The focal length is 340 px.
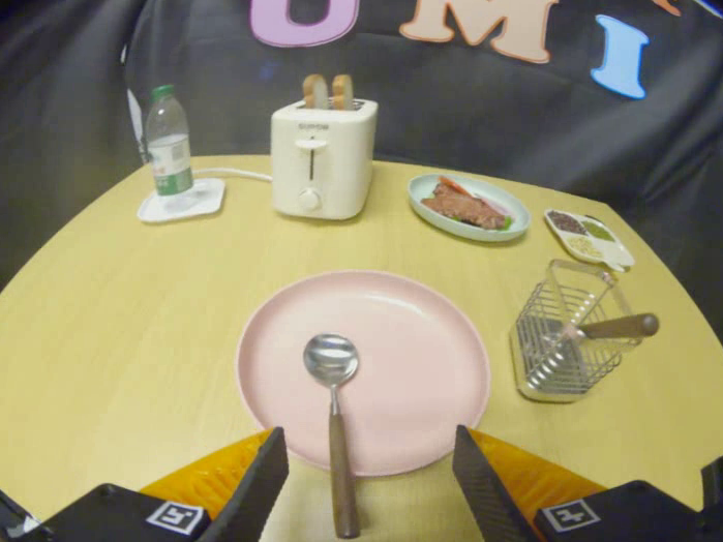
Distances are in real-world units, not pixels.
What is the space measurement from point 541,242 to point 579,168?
0.40 m

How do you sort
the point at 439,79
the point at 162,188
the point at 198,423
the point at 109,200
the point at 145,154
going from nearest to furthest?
the point at 198,423 → the point at 162,188 → the point at 109,200 → the point at 439,79 → the point at 145,154

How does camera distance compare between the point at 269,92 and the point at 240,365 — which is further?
the point at 269,92

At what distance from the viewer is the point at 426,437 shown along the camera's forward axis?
0.21 meters

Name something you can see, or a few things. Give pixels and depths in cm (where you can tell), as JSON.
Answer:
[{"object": "clear plastic bottle", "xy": [170, 144]}, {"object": "small divided tray", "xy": [591, 238], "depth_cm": 48.4}, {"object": "pale green plate", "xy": [470, 206], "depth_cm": 44.9}, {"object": "dark wooden handle", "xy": [336, 424], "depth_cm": 18.9}, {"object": "pale yellow wooden table", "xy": [103, 331], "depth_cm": 26.4}, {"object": "white coaster", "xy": [181, 200], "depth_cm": 43.6}]

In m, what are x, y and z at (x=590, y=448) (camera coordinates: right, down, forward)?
(0.194, 0.168, 0.200)

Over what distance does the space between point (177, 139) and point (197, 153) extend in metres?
0.43

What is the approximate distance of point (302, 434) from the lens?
0.657 ft

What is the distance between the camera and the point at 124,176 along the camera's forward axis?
0.71 metres

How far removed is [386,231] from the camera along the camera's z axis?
1.447ft

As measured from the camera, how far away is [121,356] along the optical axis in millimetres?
245

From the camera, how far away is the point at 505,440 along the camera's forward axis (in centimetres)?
21.5

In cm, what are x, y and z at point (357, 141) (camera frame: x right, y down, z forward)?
(-0.6, -17.2, 36.5)

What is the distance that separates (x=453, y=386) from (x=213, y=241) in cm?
33.1

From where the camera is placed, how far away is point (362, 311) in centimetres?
30.5

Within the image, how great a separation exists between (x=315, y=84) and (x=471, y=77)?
1.336 ft

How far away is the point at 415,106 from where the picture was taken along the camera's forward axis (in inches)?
26.03
